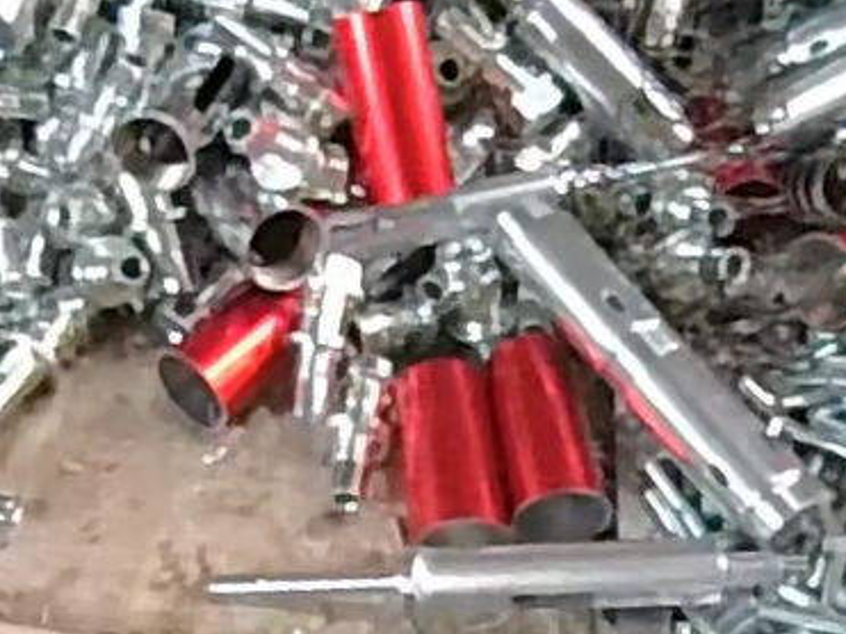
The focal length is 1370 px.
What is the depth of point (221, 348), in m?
0.432
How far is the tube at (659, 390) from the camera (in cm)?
40.8
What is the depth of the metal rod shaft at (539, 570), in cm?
38.5
